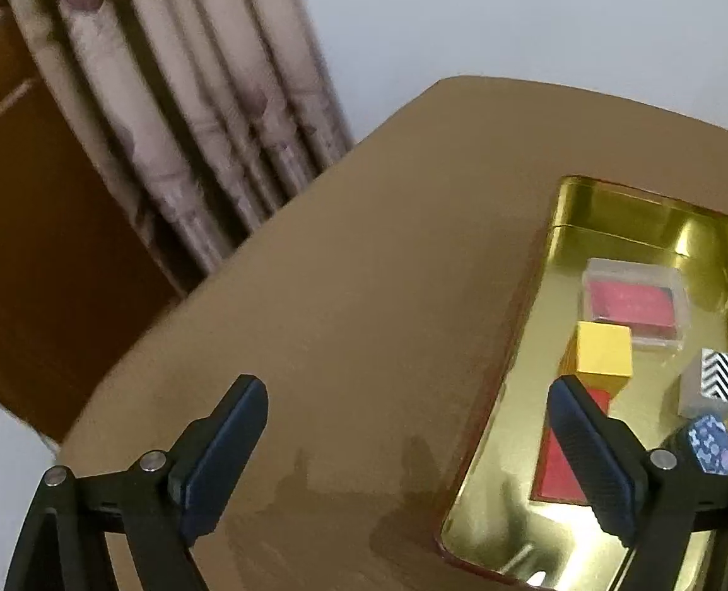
> How far does the camera sit from the red insert at 637,308?
Depth: 19.1 cm.
> How far does the camera sit from the zigzag black-and-white cube at 719,378?
Depth: 13.3 cm.
> How far does the camera sit from the spot at 80,234?
Depth: 47.4 cm.
> How far does the camera sit from the yellow block at 602,352?
Depth: 16.5 cm.
> How far does the camera sit from the curtain at 158,53?
Depth: 45.9 cm.
> How far does the camera sit from the spot at 533,525?
Depth: 15.5 cm.
> Depth estimate for the spot at 285,154, please.
I'd say 70.5 cm.
> The spot at 287,59 is how far from the camera?
59.8 cm.
